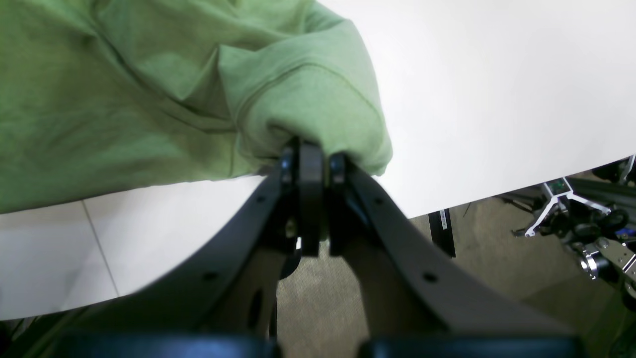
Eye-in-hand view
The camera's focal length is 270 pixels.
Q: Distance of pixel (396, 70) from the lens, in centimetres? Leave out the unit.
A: 29
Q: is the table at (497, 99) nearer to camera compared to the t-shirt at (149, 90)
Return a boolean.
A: false
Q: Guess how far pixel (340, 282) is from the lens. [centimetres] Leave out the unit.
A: 105
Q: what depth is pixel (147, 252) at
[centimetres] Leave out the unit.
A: 28
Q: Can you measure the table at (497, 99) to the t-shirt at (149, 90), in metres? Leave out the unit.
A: 0.36
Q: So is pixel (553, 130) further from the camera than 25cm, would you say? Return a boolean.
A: true
